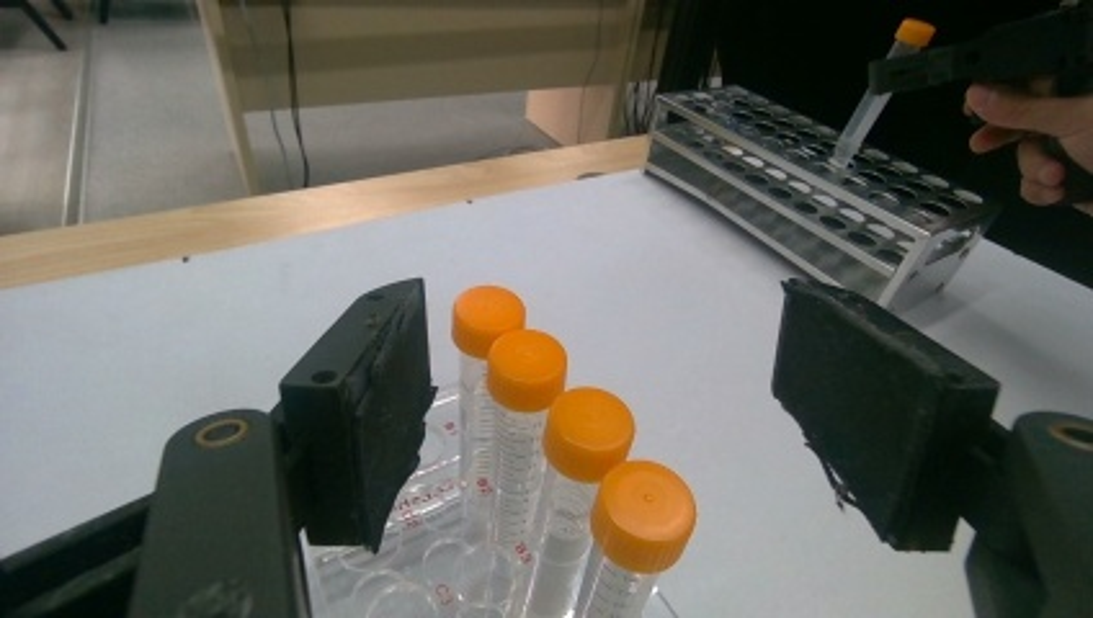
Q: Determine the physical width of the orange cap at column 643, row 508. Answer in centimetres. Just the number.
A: 1.9
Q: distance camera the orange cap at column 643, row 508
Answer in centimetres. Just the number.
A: 11.4
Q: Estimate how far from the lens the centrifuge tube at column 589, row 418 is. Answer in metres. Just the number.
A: 0.131
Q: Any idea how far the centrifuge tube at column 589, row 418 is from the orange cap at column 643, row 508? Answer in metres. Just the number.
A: 0.025
